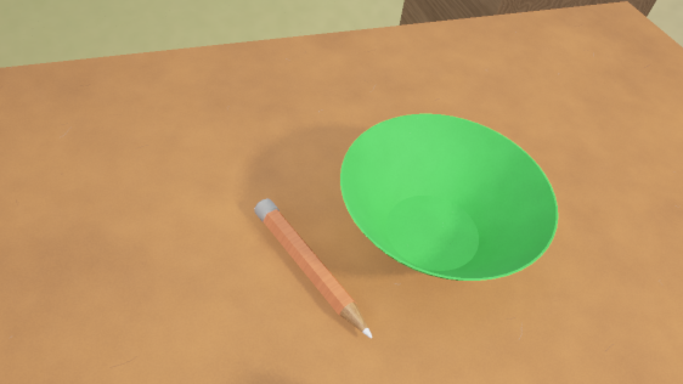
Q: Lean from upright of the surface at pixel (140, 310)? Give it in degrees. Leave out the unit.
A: 90
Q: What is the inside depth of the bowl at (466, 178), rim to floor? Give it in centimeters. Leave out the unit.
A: 3.5
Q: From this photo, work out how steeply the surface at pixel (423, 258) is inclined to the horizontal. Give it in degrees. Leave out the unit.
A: 0
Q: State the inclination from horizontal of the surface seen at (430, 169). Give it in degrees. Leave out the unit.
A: 51
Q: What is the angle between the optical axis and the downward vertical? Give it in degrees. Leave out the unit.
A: 42
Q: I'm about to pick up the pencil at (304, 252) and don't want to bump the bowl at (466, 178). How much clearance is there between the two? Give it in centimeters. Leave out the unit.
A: 2.6
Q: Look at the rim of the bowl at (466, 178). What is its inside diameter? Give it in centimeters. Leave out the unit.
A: 10.4
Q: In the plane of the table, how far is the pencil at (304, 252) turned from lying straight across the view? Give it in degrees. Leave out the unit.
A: 53
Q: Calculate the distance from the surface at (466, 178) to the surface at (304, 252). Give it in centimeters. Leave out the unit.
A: 10.1
